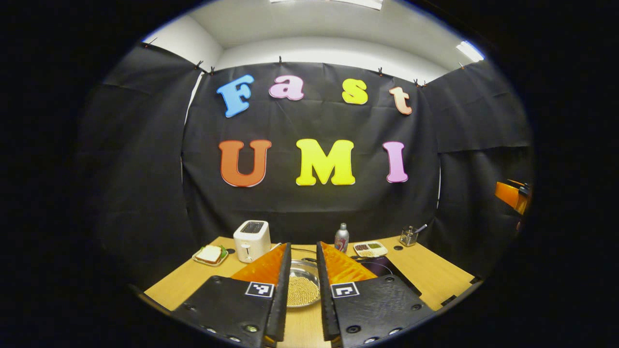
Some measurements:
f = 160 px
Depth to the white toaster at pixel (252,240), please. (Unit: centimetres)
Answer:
I'd say 50.9 centimeters.
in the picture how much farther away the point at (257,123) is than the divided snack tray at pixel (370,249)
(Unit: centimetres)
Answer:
About 22.6 centimeters further away.
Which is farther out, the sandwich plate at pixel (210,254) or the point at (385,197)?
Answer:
The point at (385,197), it's more distant.
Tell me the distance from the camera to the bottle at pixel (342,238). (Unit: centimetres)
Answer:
It's about 59.9 centimeters away.
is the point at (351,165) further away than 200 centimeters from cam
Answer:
No
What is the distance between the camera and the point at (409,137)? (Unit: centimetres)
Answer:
Somewhere near 87.2 centimeters.
